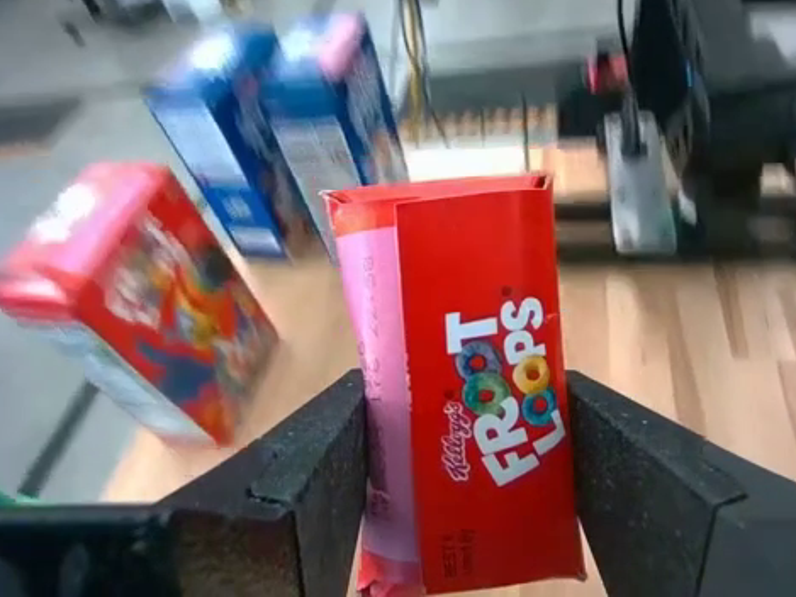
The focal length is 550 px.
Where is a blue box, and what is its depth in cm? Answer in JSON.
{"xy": [204, 104], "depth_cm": 26.8}
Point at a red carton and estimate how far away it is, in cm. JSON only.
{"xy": [117, 280], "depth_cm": 20.6}
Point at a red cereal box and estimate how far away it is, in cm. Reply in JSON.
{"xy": [442, 241], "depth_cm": 8.8}
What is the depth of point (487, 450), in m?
0.09
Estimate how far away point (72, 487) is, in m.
1.46
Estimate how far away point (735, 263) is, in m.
0.46
